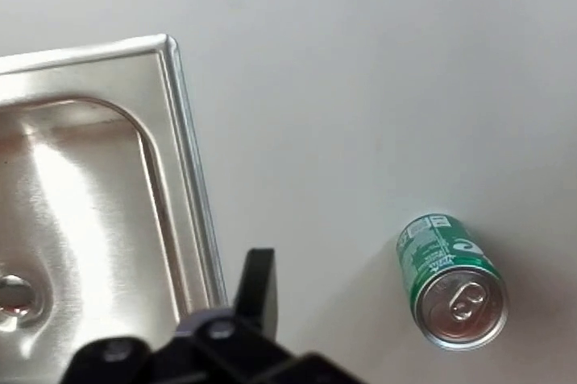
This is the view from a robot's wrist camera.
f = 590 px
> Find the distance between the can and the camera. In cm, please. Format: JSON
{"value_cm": 34.0}
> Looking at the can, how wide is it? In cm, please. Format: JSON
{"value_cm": 5.3}
